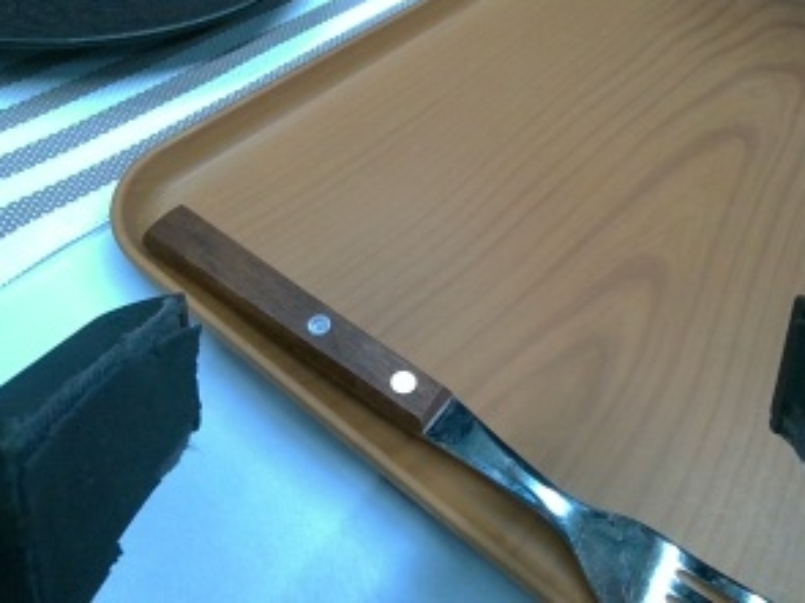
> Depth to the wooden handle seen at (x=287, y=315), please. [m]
Roughly 0.156 m from the viewpoint.
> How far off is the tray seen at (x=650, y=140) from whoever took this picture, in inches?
Roughly 9.4 in.
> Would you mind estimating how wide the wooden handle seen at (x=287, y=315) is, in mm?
Something like 15 mm.
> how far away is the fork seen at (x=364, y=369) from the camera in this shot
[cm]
That's 14.8 cm.
